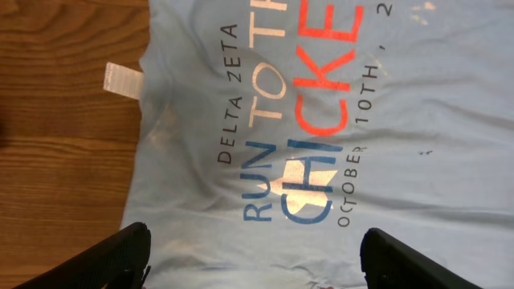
Is the small white tag too wide to fit between gripper fingers that open to 7.4cm? (Y/N)
N
Which way does the small white tag need to move, left or right, to be horizontally centred in the photo?
right
which direction does the T-shirt at (327, 104) need to be dragged to reach the small white tag, right or left?
left
